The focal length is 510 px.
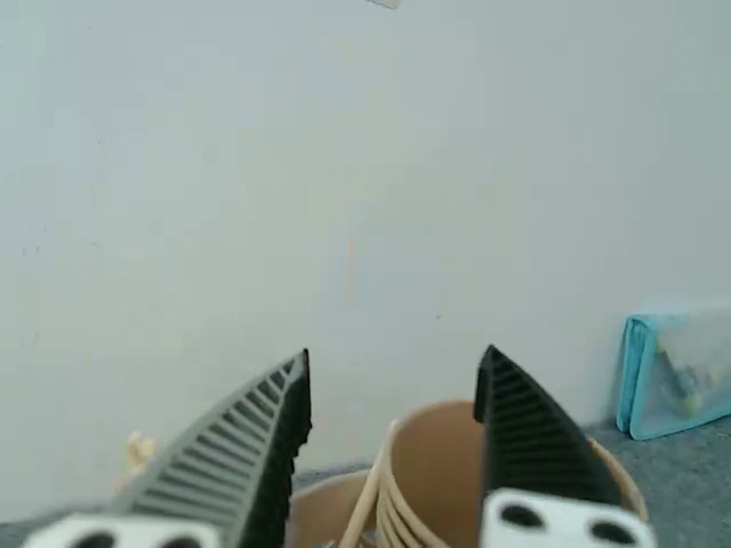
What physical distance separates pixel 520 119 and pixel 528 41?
0.050m

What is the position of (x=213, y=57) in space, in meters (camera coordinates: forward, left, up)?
(0.276, 0.080, 0.116)

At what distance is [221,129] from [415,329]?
0.202 metres

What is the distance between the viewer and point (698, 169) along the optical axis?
17.97 inches

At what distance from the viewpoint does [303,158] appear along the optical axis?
1.031ft

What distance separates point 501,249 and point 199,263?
0.225 metres

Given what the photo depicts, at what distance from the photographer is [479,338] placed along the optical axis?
0.426 meters

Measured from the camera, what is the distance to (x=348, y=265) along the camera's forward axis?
35.4 cm

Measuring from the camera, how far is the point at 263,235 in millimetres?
322

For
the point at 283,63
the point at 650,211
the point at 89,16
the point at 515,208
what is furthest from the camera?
the point at 650,211

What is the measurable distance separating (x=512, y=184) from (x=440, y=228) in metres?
0.065

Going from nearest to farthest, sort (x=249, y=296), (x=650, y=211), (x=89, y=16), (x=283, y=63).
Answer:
(x=89, y=16) → (x=283, y=63) → (x=249, y=296) → (x=650, y=211)

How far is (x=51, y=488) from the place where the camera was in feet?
1.078

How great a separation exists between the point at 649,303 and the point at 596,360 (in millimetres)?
74

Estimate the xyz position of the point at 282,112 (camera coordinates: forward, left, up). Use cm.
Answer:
(30.0, 4.7, 9.5)

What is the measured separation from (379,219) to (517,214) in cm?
11.6

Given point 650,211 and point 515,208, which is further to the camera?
point 650,211

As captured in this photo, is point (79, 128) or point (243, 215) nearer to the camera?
point (79, 128)

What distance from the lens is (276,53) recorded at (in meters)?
0.288

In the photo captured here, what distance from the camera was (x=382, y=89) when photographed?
319 millimetres

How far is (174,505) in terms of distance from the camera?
77 mm

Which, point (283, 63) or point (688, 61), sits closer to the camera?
point (283, 63)

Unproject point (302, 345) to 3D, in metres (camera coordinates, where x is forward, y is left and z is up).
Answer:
(0.363, 0.044, -0.049)
